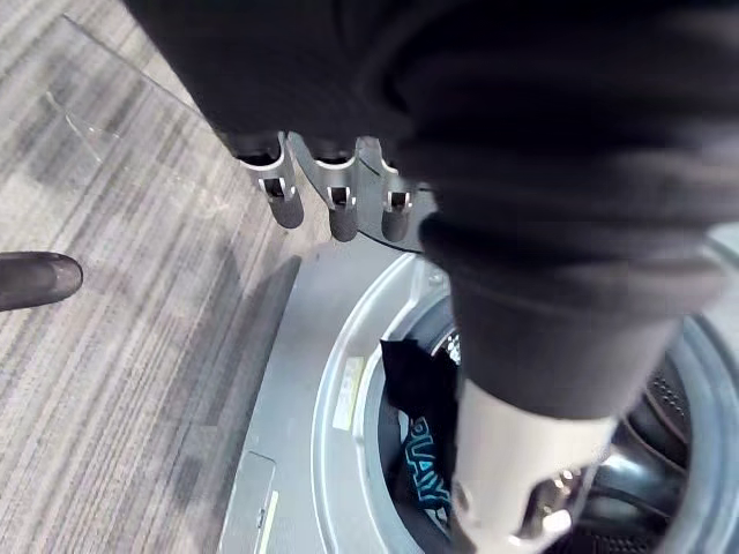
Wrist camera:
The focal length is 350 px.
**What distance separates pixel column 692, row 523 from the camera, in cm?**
20.7 centimetres.

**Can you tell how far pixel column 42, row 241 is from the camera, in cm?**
43.7 centimetres.

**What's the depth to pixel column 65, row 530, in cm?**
41.7 centimetres.

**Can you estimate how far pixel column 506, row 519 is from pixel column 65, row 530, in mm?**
589 millimetres.

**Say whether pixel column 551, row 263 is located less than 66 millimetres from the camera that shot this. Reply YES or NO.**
YES.

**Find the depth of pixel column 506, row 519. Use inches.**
2.7 inches.

